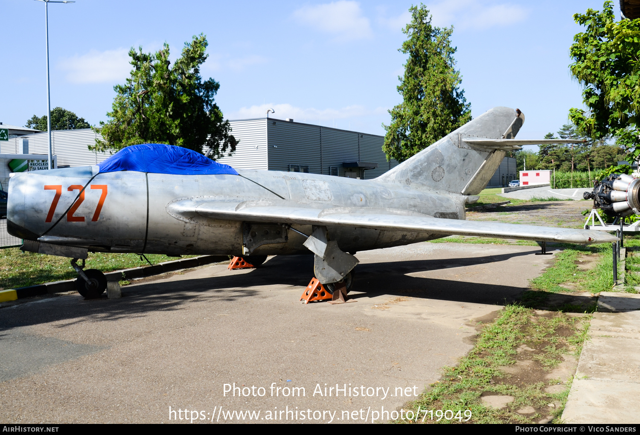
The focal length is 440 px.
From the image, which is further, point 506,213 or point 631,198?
point 506,213

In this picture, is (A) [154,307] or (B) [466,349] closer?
(B) [466,349]

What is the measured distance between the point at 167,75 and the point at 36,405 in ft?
55.5

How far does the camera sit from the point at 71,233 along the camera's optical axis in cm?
823

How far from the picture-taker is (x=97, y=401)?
4441 mm

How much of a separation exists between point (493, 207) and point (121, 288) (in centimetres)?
2963

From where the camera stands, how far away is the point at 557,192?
167 ft

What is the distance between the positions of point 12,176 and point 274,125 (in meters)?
27.7

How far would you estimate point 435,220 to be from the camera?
8.18 metres

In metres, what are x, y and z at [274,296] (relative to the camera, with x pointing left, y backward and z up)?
(0.95, -9.16, -1.63)

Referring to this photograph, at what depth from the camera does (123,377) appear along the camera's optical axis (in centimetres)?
506

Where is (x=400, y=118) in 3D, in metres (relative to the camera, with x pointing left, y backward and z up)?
(-5.30, -29.38, 6.58)

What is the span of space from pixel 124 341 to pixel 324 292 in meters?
3.83

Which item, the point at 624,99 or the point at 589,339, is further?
the point at 624,99

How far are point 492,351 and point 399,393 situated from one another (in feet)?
6.15

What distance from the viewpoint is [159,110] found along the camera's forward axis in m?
18.8

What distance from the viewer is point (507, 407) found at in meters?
4.28

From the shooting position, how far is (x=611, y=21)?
1425cm

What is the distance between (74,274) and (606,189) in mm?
15754

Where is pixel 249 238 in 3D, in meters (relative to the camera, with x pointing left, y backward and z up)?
(1.47, -9.23, -0.43)

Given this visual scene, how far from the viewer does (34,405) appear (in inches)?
172

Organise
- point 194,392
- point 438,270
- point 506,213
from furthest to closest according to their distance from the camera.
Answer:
point 506,213 → point 438,270 → point 194,392

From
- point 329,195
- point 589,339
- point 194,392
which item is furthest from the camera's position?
point 329,195
